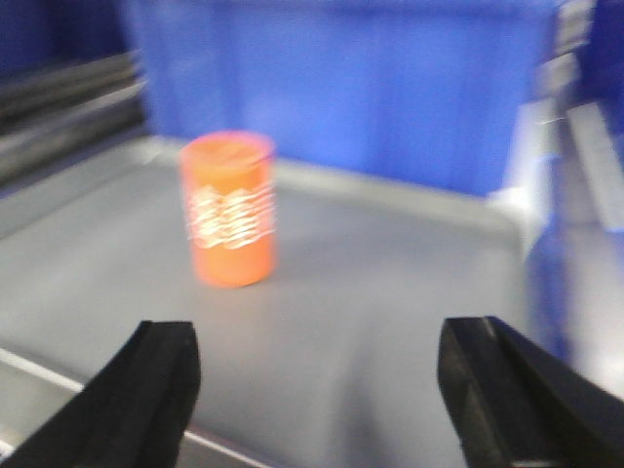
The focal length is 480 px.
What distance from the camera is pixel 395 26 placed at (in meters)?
0.345

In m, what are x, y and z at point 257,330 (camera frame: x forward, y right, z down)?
(0.272, -0.031, 0.063)

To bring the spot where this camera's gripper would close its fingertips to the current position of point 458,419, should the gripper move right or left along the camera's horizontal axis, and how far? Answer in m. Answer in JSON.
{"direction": "right", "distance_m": 0.031}

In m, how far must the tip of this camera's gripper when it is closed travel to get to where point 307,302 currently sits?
0.172

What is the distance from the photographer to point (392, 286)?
302 millimetres

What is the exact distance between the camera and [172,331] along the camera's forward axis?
107 mm

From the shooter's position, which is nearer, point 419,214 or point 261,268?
point 261,268

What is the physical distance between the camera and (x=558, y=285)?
286 mm

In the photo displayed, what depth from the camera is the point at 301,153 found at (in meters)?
0.425

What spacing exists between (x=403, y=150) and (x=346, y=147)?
48mm

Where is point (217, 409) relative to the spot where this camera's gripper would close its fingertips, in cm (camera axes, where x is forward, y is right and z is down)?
(10.9, -4.5, 6.0)

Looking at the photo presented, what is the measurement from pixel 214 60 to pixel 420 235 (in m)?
0.227

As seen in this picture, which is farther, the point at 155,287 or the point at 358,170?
the point at 358,170

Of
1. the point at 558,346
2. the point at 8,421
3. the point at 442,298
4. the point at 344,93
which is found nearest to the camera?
the point at 8,421

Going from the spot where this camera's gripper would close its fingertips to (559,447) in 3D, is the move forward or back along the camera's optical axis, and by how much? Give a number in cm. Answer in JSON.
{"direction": "back", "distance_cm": 3.4}

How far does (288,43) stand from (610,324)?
0.954ft

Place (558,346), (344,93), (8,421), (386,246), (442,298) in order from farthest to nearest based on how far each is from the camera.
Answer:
(344,93)
(386,246)
(442,298)
(558,346)
(8,421)

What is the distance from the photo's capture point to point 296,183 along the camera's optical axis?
1.358 ft

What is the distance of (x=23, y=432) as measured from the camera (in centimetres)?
20.7

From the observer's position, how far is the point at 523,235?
0.346 meters

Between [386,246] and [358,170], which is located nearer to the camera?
[386,246]

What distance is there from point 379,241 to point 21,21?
621mm

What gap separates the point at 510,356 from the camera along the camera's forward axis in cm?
10.1

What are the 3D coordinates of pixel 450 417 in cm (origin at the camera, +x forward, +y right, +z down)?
(10.8, 3.1, 4.4)

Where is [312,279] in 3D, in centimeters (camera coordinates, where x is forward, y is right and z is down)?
(30.9, 0.0, 3.9)

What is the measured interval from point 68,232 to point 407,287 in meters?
0.247

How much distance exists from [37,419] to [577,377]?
0.702 feet
